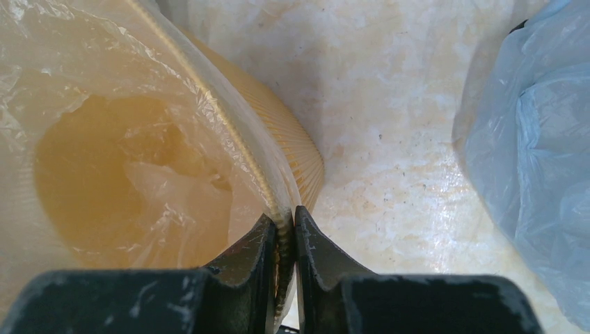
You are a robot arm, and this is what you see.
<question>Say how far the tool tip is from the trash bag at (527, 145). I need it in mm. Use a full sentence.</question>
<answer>Measured from the fingertips, the trash bag at (527, 145) is 300 mm away.</answer>
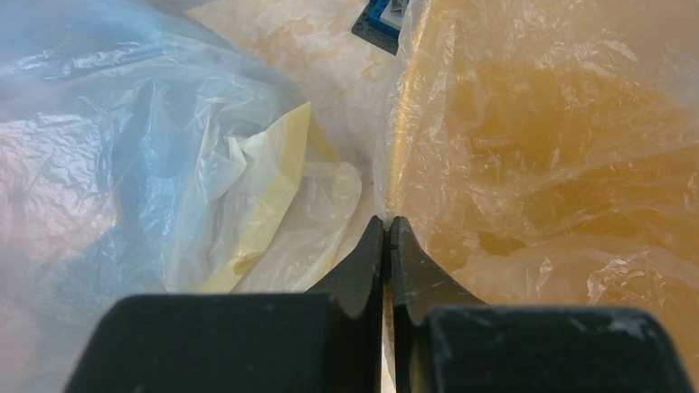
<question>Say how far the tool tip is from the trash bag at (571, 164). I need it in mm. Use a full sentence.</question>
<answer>Measured from the fingertips, the trash bag at (571, 164) is 160 mm away.</answer>
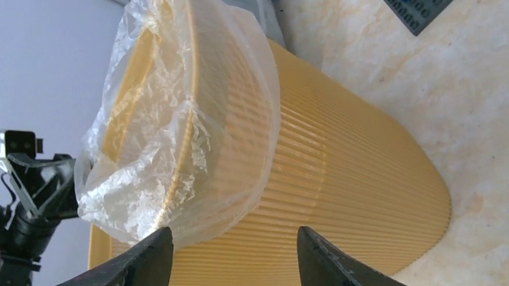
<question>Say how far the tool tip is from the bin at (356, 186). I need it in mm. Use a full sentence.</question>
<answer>Measured from the fingertips, the bin at (356, 186) is 133 mm away.</answer>
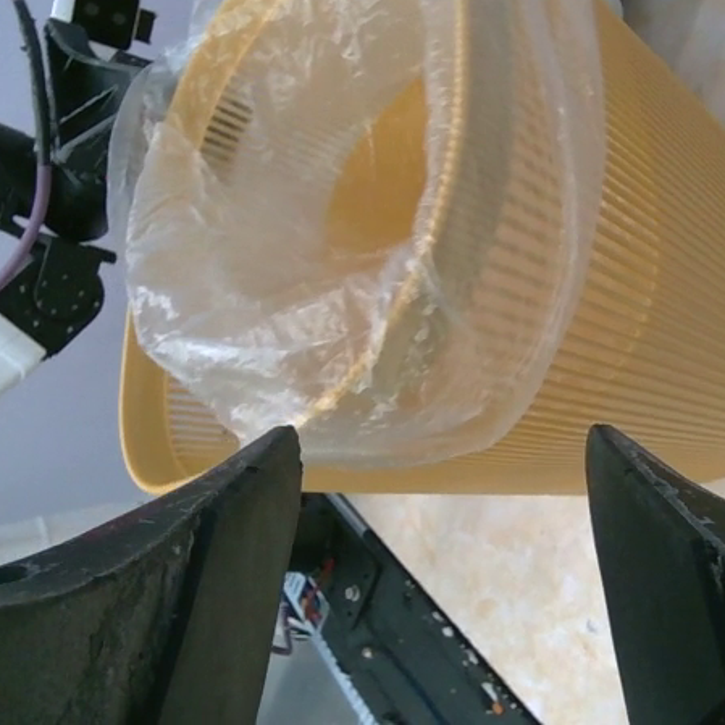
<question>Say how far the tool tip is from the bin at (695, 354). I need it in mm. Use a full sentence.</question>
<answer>Measured from the fingertips, the bin at (695, 354) is 156 mm away.</answer>
